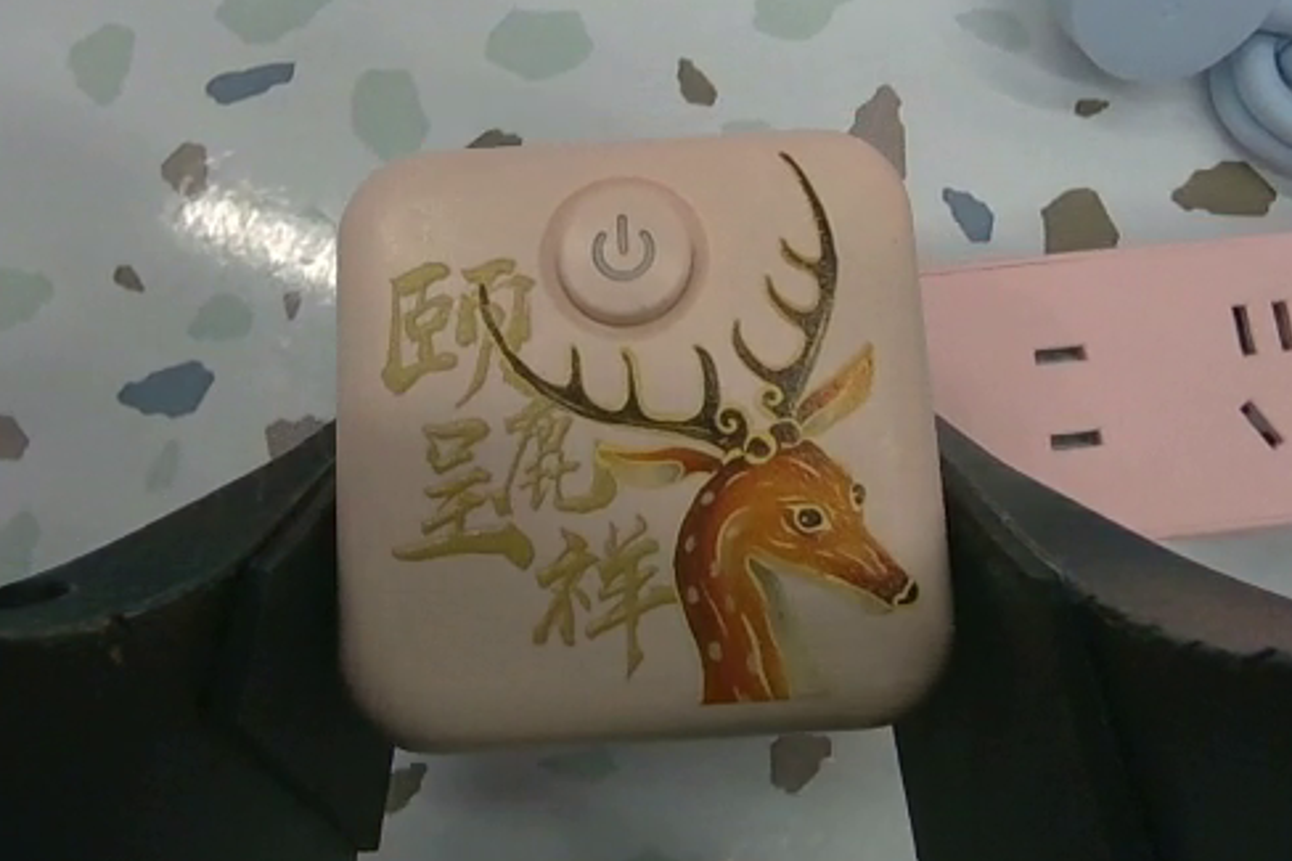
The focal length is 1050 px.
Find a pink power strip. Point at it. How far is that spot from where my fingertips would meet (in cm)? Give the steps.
Where the fingertips would meet: pixel (643, 406), depth ≈ 14.9 cm
Pink power strip: pixel (1205, 385), depth ≈ 16.0 cm
Forward = object depth − fingertip depth = 16.0 − 14.9 = 1.1 cm
Right of the fingertips ≈ 8.7 cm
Down from the fingertips ≈ -0.2 cm
Straight-line distance = √(forward² + right² + down²) = √(1.1² + 8.7² + (-0.2)²) = 8.8 cm
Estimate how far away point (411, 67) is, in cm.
19.1
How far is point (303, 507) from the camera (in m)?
0.097
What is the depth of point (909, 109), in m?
0.193
